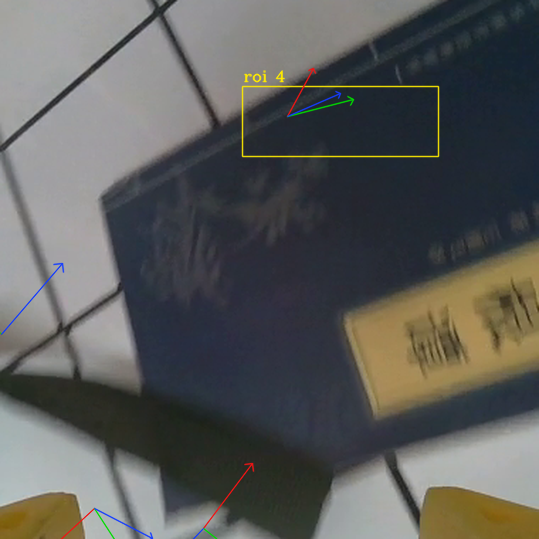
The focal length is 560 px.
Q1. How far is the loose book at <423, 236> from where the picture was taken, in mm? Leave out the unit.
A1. 170

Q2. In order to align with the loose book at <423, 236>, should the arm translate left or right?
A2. right

